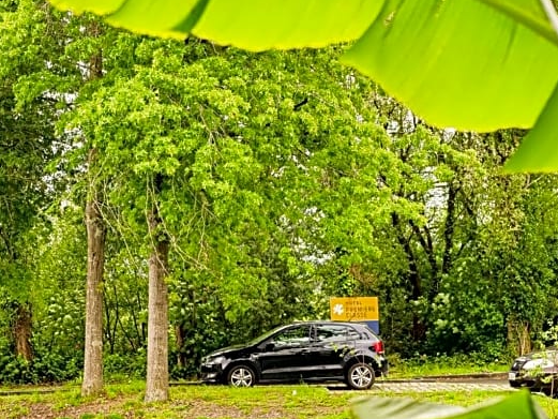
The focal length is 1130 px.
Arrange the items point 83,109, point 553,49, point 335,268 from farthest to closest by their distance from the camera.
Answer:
point 335,268, point 83,109, point 553,49

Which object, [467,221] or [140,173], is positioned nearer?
[140,173]

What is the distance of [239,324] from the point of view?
33.7m

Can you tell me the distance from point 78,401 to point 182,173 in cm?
590

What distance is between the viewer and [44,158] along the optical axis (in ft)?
86.0

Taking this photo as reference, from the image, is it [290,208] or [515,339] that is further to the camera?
[515,339]

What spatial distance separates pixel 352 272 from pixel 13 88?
16.1m

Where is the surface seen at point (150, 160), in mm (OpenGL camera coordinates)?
(-2224, 850, -19700)

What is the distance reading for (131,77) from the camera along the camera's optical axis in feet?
68.6

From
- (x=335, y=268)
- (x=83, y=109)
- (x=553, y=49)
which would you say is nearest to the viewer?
(x=553, y=49)

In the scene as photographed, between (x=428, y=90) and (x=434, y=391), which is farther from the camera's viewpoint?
(x=434, y=391)

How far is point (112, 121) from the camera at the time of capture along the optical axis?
1960cm

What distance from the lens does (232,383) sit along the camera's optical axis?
28.1 metres

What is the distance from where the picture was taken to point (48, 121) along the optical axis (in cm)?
2614

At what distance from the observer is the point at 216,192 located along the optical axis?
19.5 meters

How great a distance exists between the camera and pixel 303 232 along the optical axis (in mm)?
22791

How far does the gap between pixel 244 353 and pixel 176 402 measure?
5894 millimetres

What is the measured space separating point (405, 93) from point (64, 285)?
34.1 meters

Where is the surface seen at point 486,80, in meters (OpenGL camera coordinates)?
(0.46, 0.28, -2.50)

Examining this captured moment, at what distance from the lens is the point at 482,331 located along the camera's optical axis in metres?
34.5

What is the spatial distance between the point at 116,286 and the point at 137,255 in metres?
11.9

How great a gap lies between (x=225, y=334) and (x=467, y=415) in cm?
3192

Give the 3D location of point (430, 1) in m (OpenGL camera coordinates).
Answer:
(0.32, 0.44, -2.43)
